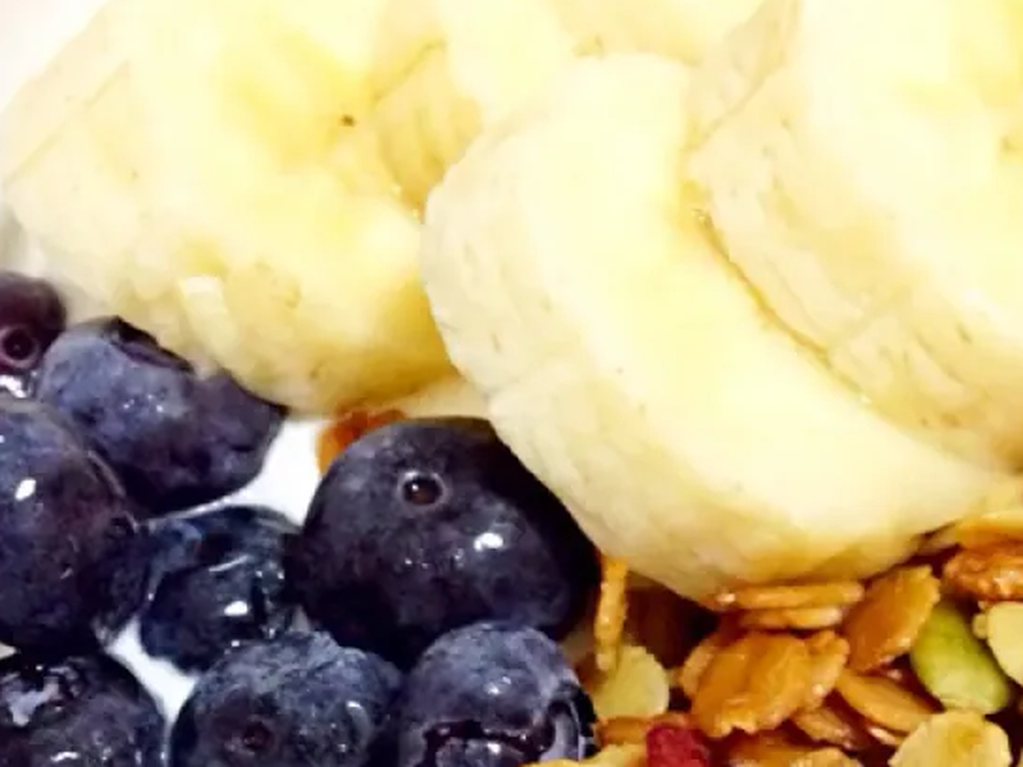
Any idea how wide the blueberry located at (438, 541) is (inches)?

0.6 in, roughly.

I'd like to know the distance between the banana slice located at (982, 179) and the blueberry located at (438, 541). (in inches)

I get 1.4 in.

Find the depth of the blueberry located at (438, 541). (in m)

Maybe 0.189 m.

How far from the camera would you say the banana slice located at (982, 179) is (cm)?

Its depth is about 18.3 cm.

